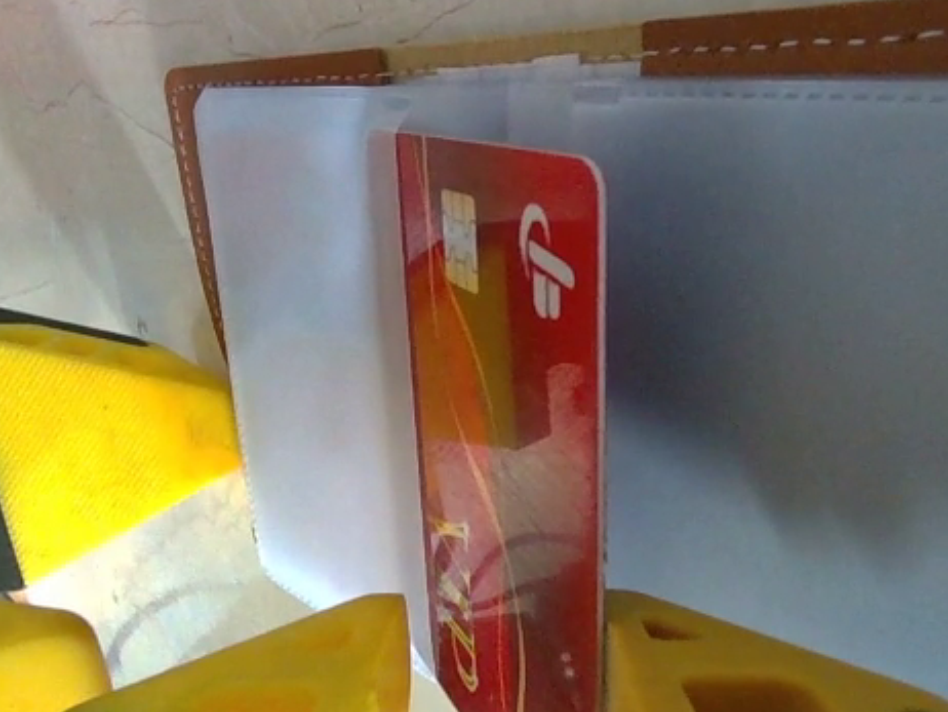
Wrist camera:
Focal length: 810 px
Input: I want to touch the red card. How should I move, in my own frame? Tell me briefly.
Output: 0.1 cm to the right, 2.0 cm up and 0.8 cm forward from the fingertips.
